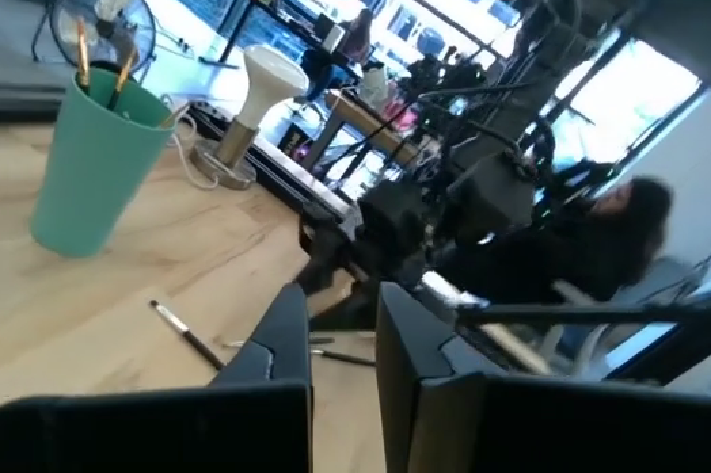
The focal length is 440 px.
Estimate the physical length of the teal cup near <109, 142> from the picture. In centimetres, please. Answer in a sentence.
Taking its longest dimension, the teal cup near <109, 142> measures about 15 centimetres.
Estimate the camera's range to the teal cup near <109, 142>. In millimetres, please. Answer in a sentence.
The distance between the lens and the teal cup near <109, 142> is 293 millimetres.
